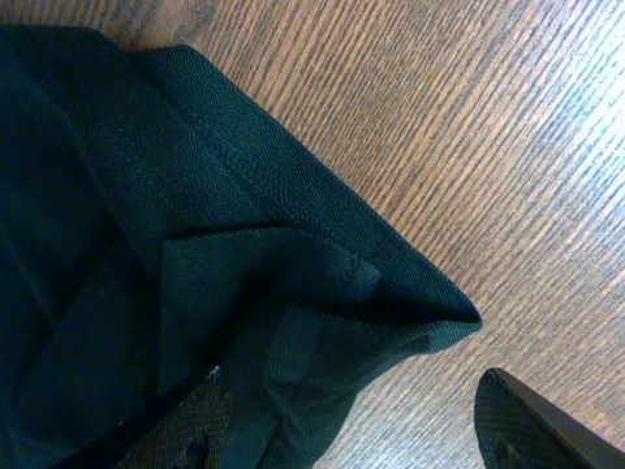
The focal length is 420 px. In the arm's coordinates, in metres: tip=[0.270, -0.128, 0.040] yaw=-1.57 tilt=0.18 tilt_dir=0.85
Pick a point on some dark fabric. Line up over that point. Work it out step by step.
Dark fabric: pixel (162, 249)
Going straight down, the gripper lands at: (370, 297)
Offset right in the picture ≈ -0.068 m
Offset up in the picture ≈ 0.015 m
Picture right, in the arm's axes = (cos(yaw), sin(yaw)) = (cos(-1.57), sin(-1.57)) = (0.001, -1.000)
Picture up, in the arm's axes = (-sin(yaw), cos(yaw)) = (1.000, 0.001)
Move = offset right × picture right + offset up × picture up = -0.068 × (0.001, -1.000) + 0.015 × (1.000, 0.001) = (0.015, 0.068) m
New position = tip + move = (0.270, -0.128) + (0.015, 0.068) = (0.285, -0.060) m
Distance to move = √(0.015² + 0.068²) = 0.070 m
Lined up to begin with (within 0.02 m)? 0.070 ≥ 0.02, so no
